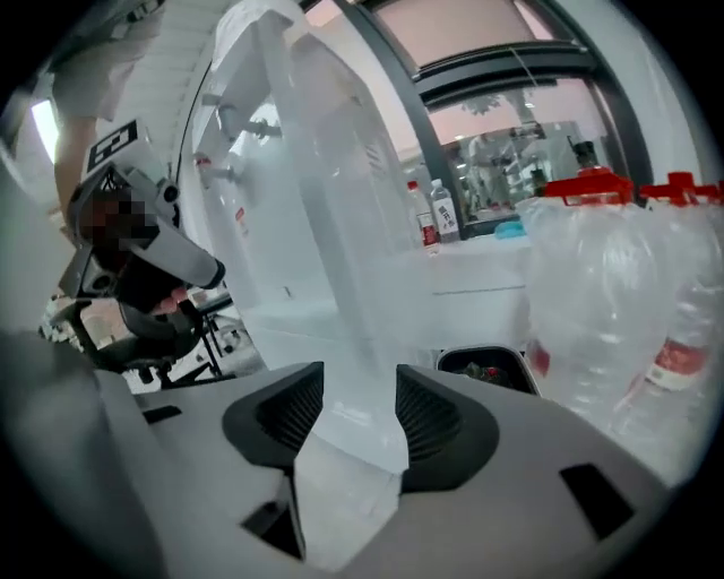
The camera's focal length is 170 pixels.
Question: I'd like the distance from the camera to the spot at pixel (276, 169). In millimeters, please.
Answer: 156 millimeters

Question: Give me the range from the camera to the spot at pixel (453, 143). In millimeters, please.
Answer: 574 millimeters

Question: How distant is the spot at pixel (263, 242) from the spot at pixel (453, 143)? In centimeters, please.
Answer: 86.6 centimeters

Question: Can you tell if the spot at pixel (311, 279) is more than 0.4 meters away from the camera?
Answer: no

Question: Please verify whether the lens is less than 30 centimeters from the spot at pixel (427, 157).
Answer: no

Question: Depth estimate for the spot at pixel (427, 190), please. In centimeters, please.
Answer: 49.9 centimeters

